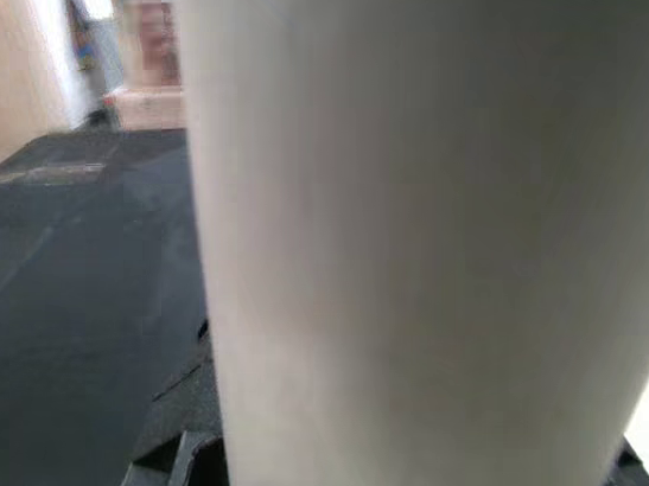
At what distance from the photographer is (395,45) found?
41mm

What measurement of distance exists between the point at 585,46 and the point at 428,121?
0.048ft

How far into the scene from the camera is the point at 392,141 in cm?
4.4

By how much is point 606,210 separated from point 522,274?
0.010 meters

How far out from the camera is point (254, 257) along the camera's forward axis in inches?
2.16

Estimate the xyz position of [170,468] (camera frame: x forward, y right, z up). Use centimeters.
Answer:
(6.1, -2.0, -2.9)

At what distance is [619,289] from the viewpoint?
5.1 cm

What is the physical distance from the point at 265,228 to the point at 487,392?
31mm

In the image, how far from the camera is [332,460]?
0.061m

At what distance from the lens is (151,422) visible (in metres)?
0.066

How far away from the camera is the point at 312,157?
0.047 meters

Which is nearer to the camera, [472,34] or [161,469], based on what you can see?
[472,34]

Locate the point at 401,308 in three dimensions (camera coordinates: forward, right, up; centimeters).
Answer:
(5.0, 0.8, -0.7)

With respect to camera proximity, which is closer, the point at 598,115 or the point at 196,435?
the point at 598,115

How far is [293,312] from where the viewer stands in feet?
0.178

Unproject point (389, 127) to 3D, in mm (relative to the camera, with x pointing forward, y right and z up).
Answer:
(43, 6, 11)

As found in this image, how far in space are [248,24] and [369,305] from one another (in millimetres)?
31

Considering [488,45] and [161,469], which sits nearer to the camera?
[488,45]

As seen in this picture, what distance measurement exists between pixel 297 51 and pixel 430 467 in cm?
5.1

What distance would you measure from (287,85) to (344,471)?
0.048 meters

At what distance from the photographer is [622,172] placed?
0.046 m
